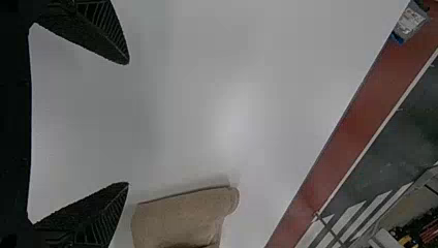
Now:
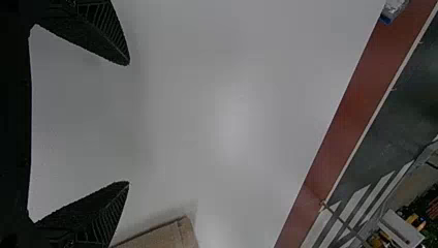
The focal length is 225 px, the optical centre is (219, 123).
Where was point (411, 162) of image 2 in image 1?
[410, 184]
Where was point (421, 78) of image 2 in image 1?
[429, 101]
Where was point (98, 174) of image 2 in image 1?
[115, 159]
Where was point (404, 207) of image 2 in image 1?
[398, 227]
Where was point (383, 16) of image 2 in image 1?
[396, 34]
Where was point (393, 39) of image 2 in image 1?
[403, 60]
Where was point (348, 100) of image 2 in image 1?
[352, 115]
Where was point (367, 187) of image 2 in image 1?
[362, 203]
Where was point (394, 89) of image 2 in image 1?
[400, 109]
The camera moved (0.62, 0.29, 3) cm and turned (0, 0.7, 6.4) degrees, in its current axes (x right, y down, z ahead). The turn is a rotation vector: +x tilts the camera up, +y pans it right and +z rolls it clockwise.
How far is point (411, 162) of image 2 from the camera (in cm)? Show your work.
Same point in image 1: (410, 184)
Lens distortion: small
With the camera's turn undone = (410, 184) rotated by (0, -0.7, -6.4) degrees = (411, 162)
Parallax in x = 411 - 411 = 0 px, too small to triangulate
Depth by eye: about 498.9 cm
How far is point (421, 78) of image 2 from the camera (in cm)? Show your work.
Same point in image 1: (429, 101)
Lens distortion: small
With the camera's turn undone = (429, 101) rotated by (0, -0.7, -6.4) degrees = (420, 78)
Parallax in x = 420 - 421 = -1 px, too small to triangulate
Depth by eye: about 272.6 cm
